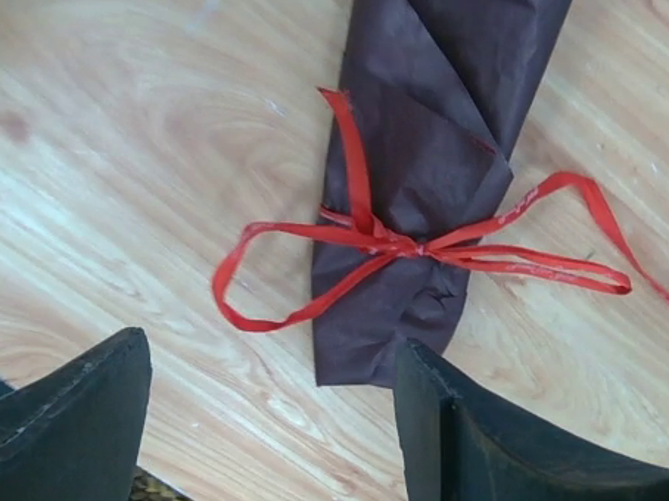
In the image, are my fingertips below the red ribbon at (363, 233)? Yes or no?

Yes

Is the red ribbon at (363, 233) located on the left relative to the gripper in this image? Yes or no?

No

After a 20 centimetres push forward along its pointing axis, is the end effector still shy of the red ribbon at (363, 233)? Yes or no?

No

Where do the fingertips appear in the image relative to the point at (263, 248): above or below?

Below

